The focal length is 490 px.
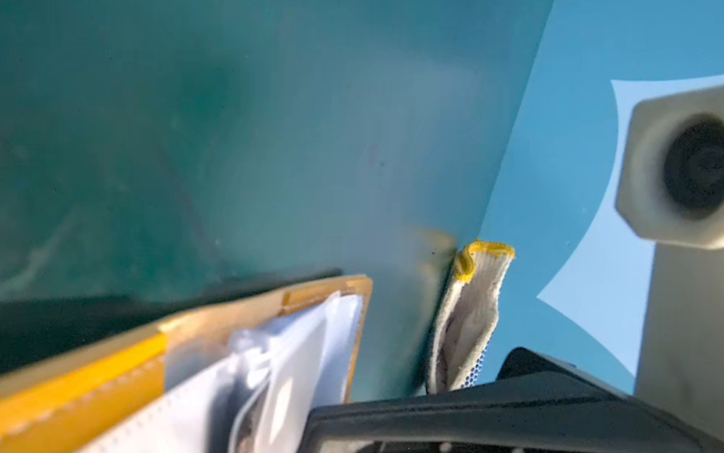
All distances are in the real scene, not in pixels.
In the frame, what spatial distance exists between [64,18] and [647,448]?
13.2 cm

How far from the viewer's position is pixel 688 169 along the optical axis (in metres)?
0.14

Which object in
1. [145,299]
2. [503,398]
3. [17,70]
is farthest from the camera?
[503,398]

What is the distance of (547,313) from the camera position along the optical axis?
25.08 inches

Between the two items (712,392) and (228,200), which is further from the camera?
(712,392)

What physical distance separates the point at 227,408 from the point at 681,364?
12.9cm

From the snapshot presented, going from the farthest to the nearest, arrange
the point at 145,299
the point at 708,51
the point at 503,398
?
the point at 708,51 > the point at 503,398 > the point at 145,299

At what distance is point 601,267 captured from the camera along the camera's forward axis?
63.2 centimetres

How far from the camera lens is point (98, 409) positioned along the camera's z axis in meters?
0.05

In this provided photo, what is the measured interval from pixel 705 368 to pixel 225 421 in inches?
5.03

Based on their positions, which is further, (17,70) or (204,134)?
(204,134)

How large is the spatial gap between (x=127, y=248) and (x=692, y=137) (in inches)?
5.07

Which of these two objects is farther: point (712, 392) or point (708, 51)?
point (708, 51)

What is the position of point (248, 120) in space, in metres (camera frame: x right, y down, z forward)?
(-0.018, -0.015, 0.078)

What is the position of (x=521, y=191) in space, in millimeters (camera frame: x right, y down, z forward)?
(164, -28, 638)

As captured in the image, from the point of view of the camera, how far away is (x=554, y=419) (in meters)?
0.13

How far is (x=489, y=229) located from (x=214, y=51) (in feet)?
1.95

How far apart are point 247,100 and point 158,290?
0.03 meters

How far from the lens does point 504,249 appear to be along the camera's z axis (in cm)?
42.2

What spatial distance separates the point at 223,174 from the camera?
0.07m

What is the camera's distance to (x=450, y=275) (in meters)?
0.41

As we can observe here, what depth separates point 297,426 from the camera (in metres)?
0.12

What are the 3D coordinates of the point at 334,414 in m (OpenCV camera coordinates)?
(-0.007, 0.044, 0.121)
